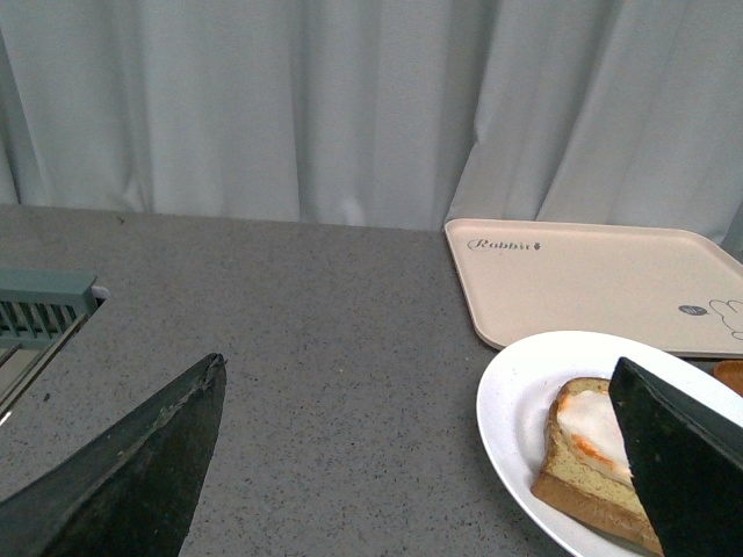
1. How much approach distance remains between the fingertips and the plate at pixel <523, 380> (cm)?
Approx. 21 centimeters.
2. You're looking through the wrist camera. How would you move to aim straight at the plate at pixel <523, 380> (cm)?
Right: 12 centimeters / down: 19 centimeters.
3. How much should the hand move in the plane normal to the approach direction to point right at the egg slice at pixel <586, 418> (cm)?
Right: 15 centimeters / down: 19 centimeters.
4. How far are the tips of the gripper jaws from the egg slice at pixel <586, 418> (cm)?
Approx. 29 centimeters.
